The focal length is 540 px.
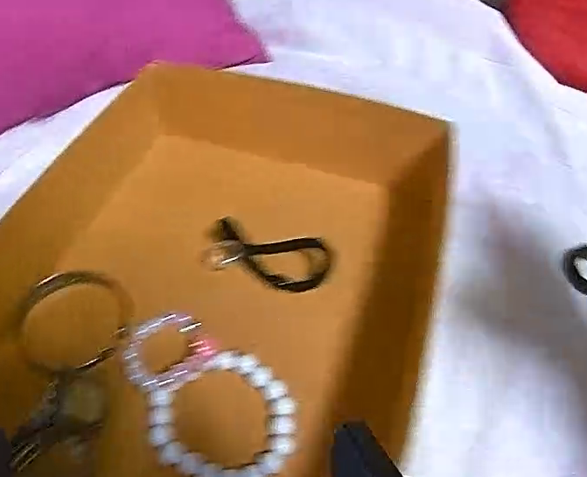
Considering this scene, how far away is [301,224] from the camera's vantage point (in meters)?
0.32

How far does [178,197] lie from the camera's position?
0.33m

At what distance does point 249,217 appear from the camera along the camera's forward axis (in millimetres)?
318

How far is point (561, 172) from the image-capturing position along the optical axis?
17.89 inches

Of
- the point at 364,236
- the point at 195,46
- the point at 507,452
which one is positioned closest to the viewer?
the point at 507,452

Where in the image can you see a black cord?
[276, 257]

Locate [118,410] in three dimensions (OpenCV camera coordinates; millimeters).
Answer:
(-75, 76, 218)

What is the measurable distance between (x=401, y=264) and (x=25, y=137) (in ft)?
0.94

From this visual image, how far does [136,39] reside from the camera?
43.2cm

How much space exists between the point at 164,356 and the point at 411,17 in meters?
0.56

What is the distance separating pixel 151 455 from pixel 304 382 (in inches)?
3.02

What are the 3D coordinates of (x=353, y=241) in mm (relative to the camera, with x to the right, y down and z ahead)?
(35, 1, 313)

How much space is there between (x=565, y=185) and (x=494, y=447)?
290 millimetres

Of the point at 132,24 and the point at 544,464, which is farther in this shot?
the point at 132,24

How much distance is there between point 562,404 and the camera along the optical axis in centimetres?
25.7

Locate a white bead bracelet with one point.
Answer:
[224, 419]

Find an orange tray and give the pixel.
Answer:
(421, 249)

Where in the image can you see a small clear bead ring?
(163, 345)

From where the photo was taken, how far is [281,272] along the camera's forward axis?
0.939ft

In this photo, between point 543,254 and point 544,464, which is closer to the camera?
point 544,464

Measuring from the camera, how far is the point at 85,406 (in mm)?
209
